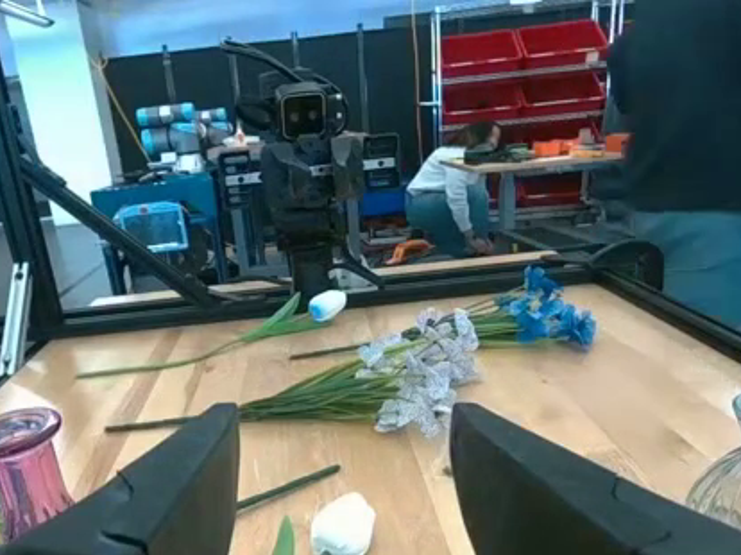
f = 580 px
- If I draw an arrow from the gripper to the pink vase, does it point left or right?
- Left.
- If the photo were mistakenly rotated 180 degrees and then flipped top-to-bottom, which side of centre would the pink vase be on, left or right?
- Right.
